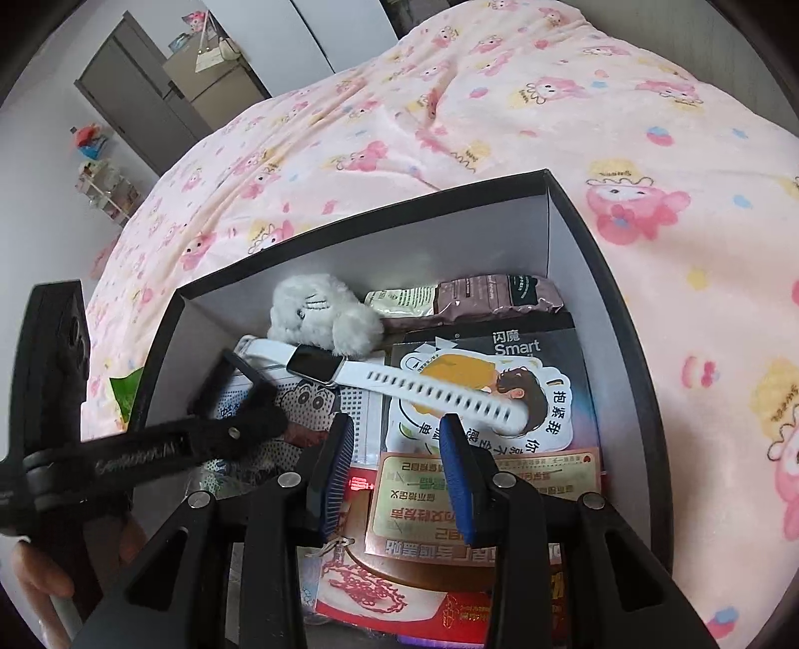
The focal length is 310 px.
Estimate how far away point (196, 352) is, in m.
0.229
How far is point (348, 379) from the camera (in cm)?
17.7
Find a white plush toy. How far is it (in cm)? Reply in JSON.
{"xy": [320, 320], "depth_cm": 17.8}
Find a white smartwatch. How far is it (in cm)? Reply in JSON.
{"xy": [400, 385], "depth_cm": 16.2}
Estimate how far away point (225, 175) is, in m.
0.520
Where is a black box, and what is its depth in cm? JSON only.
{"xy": [619, 300], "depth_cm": 8.7}
